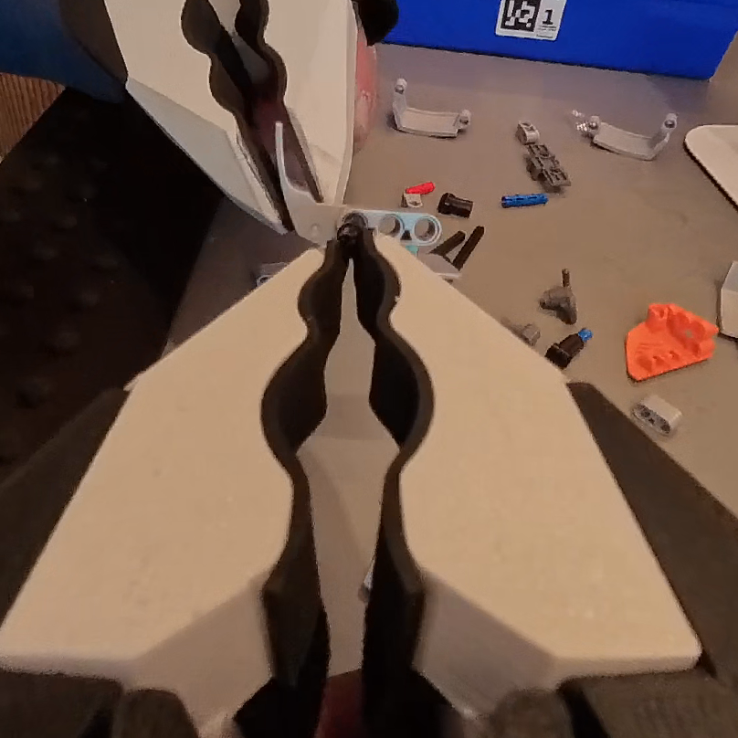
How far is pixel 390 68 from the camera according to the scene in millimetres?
462

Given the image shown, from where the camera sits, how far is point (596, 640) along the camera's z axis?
0.068 metres

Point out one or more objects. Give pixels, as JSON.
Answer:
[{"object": "small black pin", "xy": [350, 224]}]

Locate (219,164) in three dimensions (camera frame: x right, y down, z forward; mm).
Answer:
(-37, -51, 177)

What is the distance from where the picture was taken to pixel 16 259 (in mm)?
268

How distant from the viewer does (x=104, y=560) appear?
0.072 meters

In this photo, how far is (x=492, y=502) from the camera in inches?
3.16

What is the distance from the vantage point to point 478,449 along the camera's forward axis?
0.086m

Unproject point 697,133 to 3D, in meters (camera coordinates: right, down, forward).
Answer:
(0.190, -0.139, 0.426)

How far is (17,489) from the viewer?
0.079m

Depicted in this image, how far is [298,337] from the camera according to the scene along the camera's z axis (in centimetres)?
10.3
